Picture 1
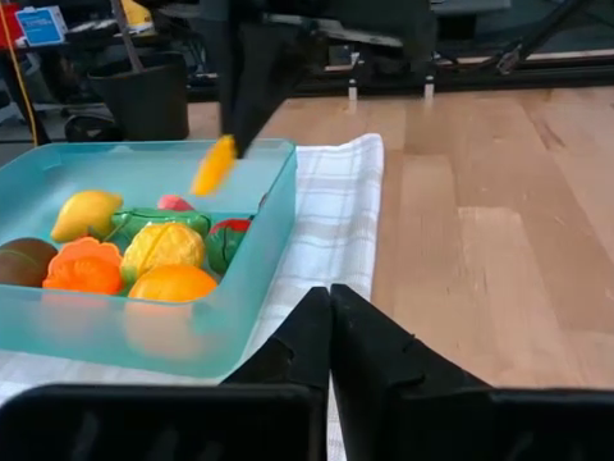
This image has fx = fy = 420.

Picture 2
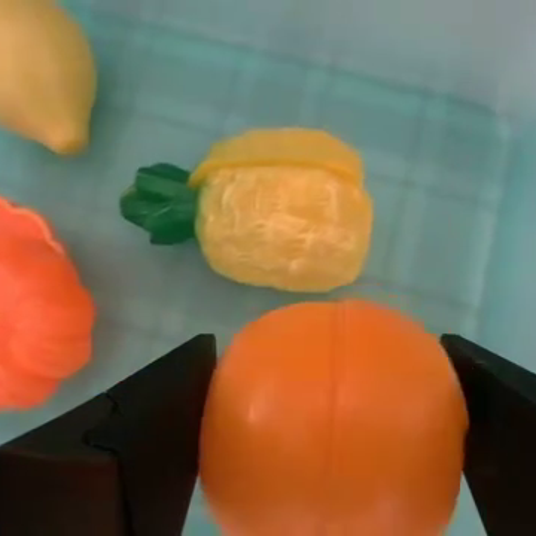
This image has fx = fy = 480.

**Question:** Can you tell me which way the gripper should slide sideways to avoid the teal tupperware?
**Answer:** left

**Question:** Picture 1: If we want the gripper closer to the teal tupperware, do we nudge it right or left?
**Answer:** left

